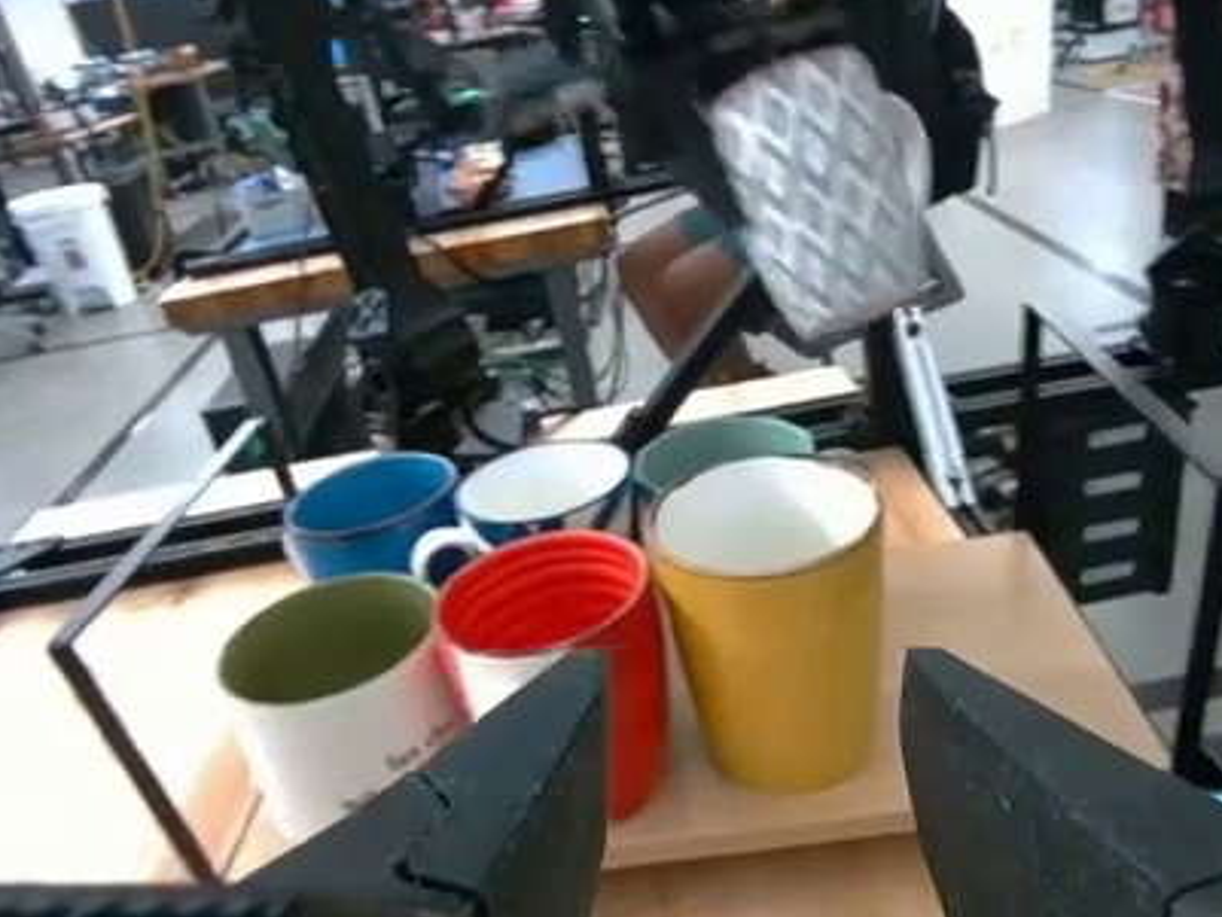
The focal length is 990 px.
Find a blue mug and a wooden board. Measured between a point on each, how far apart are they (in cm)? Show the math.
Blue mug: pixel (345, 504), depth ~ 51.2 cm
Wooden board: pixel (208, 303), depth ~ 170.4 cm
Offset in the image plane ~ 74.4 cm
Depth offset = 170.4 - 51.2 = 119.2 cm
Straight-line distance = sqrt(offset in the image plane**2 + depth offset**2) = sqrt(74.4**2 + 119.2**2) = 140.5 cm
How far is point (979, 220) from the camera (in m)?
4.198
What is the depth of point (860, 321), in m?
0.449
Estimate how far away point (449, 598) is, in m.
0.398
